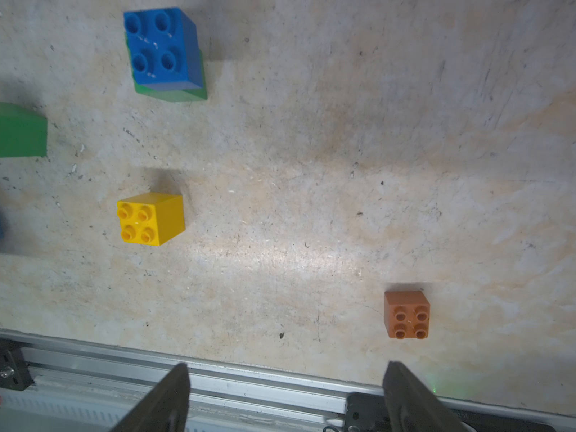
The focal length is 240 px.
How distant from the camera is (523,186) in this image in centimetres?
17.7

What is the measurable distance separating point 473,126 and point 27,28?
350 mm

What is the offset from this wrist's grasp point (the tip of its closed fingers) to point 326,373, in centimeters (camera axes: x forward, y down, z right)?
(15.7, 10.2, 4.0)

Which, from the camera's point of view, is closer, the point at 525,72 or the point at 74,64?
the point at 525,72

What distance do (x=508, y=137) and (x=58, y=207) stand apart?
0.394 meters

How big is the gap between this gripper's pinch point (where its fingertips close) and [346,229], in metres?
0.131

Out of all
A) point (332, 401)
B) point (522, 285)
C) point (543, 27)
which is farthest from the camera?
point (332, 401)

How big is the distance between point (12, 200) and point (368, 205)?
352 millimetres

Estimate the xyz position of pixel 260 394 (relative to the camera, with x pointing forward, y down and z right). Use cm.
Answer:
(26.8, 19.1, -3.1)

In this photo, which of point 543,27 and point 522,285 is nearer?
point 543,27

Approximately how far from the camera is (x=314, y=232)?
0.211 metres

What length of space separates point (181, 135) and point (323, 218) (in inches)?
5.35

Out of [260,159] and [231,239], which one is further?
[231,239]

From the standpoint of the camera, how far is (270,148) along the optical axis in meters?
0.198

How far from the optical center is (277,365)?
257mm

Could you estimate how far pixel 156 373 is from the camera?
0.282 m

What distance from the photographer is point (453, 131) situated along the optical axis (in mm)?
175

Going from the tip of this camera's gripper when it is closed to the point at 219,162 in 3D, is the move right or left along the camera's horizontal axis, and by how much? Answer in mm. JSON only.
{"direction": "left", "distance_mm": 60}

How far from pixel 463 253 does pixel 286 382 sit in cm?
21.3

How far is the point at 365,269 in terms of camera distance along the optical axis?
0.212 metres

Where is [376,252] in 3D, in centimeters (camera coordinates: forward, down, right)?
(20.6, 3.0, 7.7)

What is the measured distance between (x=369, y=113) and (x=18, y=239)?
0.373 meters

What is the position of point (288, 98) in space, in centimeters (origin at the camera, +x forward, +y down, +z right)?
(18.7, -8.2, 0.1)

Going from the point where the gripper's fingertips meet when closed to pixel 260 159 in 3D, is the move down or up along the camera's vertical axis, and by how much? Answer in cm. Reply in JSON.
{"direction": "up", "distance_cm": 9.8}

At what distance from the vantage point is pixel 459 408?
226mm

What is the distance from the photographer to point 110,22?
7.64 inches

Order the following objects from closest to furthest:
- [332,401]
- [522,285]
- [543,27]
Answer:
[543,27] < [522,285] < [332,401]
